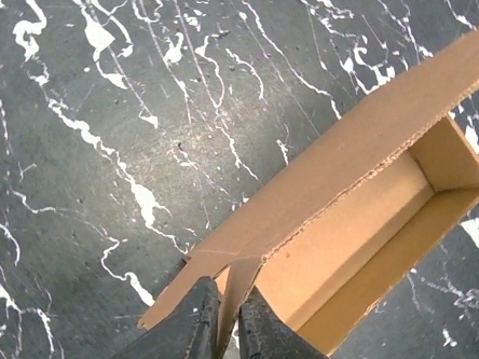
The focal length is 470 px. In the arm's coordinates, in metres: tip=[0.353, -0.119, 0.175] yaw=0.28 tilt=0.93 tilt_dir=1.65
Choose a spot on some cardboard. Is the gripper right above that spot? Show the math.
Cardboard: pixel (328, 235)
Spot straight below the gripper: (168, 263)
Error right in the picture ≈ 0.107 m
Error up in the picture ≈ 0.018 m
Picture right, in the arm's axes = (cos(yaw), sin(yaw)) = (cos(0.28), sin(0.28)) = (0.961, 0.276)
Picture up, in the arm's axes = (-sin(yaw), cos(yaw)) = (-0.276, 0.961)
Move = error right × picture right + error up × picture up = 0.107 × (0.961, 0.276) + 0.018 × (-0.276, 0.961) = (0.098, 0.047) m
New position = tip + move = (0.353, -0.119) + (0.098, 0.047) = (0.451, -0.072) m
Length of the move = √(0.098² + 0.047²) = 0.109 m
Lined up (within 0.02 m)? 0.109 ≥ 0.02, so no
